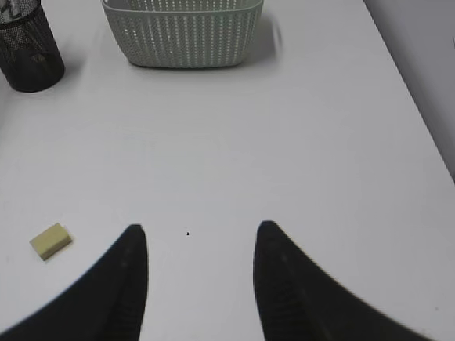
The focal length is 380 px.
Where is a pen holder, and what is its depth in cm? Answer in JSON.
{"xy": [20, 46], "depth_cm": 44.3}
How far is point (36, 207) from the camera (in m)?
0.38
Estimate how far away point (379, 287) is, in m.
0.32
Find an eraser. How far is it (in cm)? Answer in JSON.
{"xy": [51, 241], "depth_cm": 34.7}
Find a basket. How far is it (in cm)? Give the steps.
Position in the image: (180, 32)
Edges: (113, 34), (253, 34)
Size in pixels = 253 - 113 = 140 px
Actual size ≈ 16.9 cm
Depth = focal length × actual size / size in pixels = 380 × 16.9 / 140 = 45.9 cm
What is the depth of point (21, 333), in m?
0.07
